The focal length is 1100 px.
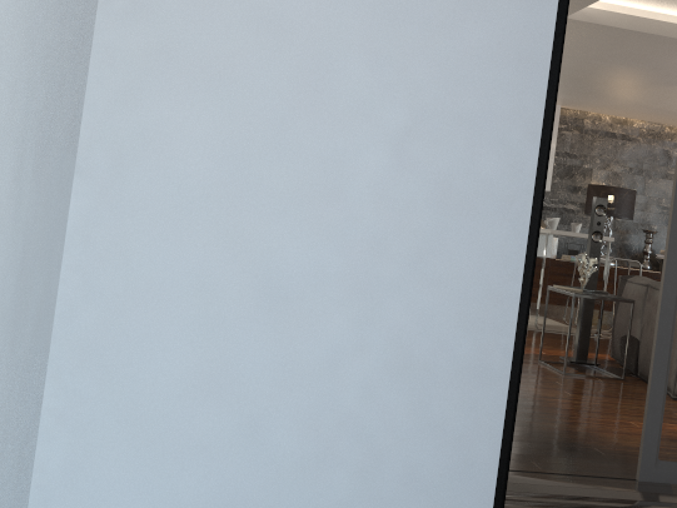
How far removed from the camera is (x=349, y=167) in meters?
1.89

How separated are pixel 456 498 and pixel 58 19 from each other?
40.9 inches

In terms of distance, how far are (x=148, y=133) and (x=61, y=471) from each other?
56cm

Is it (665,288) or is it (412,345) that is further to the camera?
(665,288)

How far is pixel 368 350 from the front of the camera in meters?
1.91

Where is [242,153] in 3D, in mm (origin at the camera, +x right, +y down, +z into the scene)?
(-158, -168, 1865)

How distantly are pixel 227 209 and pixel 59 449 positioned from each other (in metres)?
0.47

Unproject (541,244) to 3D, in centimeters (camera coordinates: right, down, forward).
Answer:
(233, -10, 1251)

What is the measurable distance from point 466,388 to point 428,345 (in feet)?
0.33

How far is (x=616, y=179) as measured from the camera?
43.6 feet

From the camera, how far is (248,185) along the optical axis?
1869 mm

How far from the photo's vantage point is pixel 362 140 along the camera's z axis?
6.19ft

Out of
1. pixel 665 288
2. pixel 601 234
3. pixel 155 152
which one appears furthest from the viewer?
pixel 601 234

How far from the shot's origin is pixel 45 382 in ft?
6.07

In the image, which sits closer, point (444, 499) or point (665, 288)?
point (444, 499)

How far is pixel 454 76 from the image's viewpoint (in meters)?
1.90

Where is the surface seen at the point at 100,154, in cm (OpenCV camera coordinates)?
(-38, -16, 184)

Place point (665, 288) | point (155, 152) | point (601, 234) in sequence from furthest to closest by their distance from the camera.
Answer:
point (601, 234) > point (665, 288) > point (155, 152)

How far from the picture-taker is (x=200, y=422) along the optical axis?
6.17 ft

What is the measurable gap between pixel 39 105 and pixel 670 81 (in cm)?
923

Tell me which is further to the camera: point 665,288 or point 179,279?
point 665,288

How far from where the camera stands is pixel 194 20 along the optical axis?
184 cm

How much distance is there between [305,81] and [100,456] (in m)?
0.70
